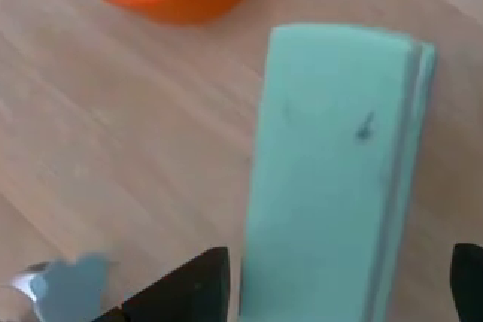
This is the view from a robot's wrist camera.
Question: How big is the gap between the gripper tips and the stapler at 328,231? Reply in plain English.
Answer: The straight-line distance between the gripper tips and the stapler at 328,231 is 0.016 m.

